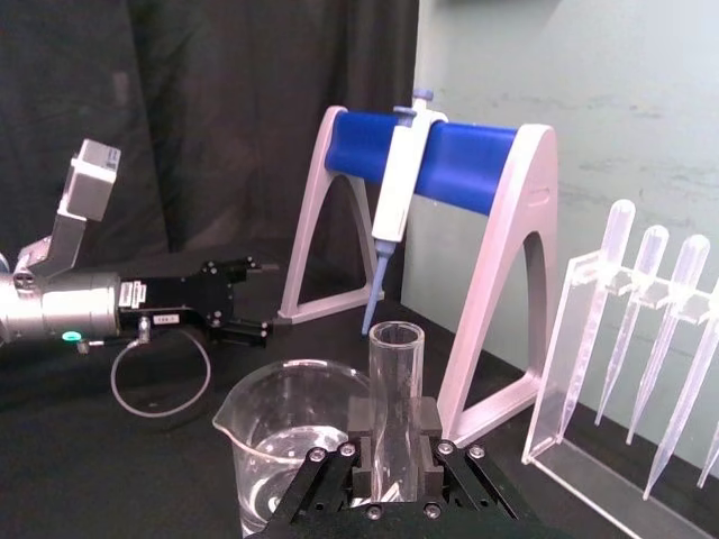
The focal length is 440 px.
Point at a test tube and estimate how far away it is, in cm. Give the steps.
Position in the image: (393, 427)
Opposite edges: (371, 411), (417, 411)
Size in pixels = 417 - 371 = 46 px
Real size ≈ 1.5 cm
Depth = focal length × real size / size in pixels = 440 × 1.5 / 46 = 14.3 cm
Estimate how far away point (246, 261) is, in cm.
46.6
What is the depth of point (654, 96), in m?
0.597
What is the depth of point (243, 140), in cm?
82.7
